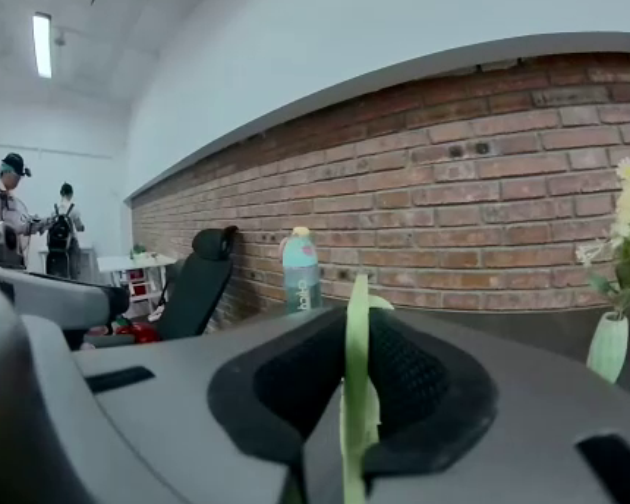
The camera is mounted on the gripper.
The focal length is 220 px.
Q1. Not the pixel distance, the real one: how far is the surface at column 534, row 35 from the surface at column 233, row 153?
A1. It comes to 127.9 centimetres.

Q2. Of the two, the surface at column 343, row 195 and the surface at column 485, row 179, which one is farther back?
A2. Probably the surface at column 343, row 195.

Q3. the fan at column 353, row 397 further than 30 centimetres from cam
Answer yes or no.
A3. No.

